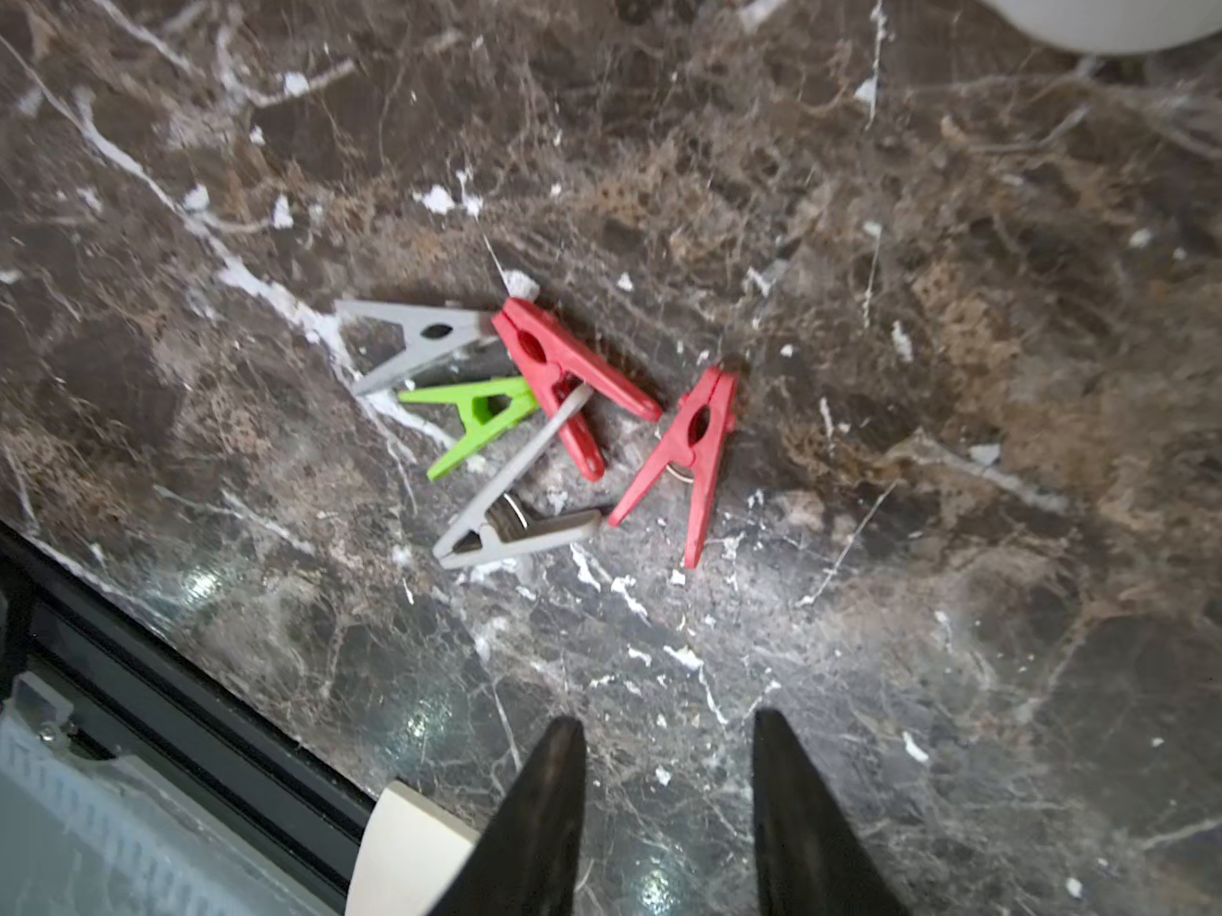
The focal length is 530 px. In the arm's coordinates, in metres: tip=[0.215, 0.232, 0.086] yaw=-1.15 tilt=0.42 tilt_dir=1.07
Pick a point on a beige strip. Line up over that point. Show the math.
Beige strip: pixel (403, 850)
Spot straight below the gripper: (728, 581)
Gap right in the picture ≈ -0.128 m
Gap up in the picture ≈ -0.120 m
Picture right, in the arm's axes = (cos(yaw), sin(yaw)) = (cos(-1.15), sin(-1.15)) = (0.408, -0.913)
Picture up, in the arm's axes = (-sin(yaw), cos(yaw)) = (0.913, 0.408)
Move = gap right * picture right + gap up * picture up = -0.128 * (0.408, -0.913) + (-0.120) * (0.913, 0.408) = (-0.162, 0.068) m
Goal = tip + move = (0.215, 0.232) + (-0.162, 0.068) = (0.053, 0.300) m
Length of the move = sqrt((-0.162)^2 + 0.068^2) = 0.176 m
Lined up before the move (within 0.02 m)? 0.176 >= 0.02, so no
